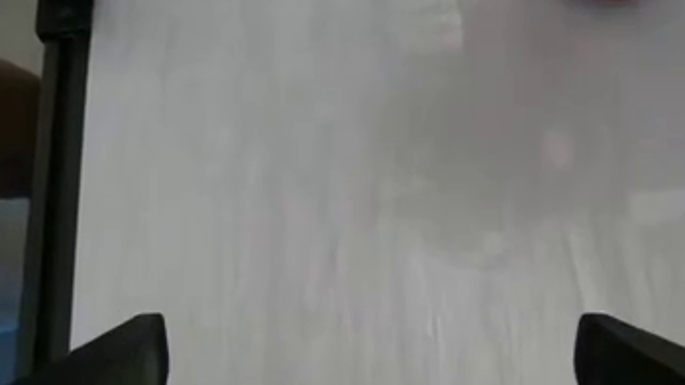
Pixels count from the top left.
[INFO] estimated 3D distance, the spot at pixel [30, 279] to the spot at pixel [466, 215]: 164 mm
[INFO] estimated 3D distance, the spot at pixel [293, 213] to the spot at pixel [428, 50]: 88 mm
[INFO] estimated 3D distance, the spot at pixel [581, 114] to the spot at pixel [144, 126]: 171 mm
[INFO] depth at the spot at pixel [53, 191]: 246 mm
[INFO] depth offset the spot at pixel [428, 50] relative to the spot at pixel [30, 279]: 35 mm
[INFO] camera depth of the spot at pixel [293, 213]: 240 mm
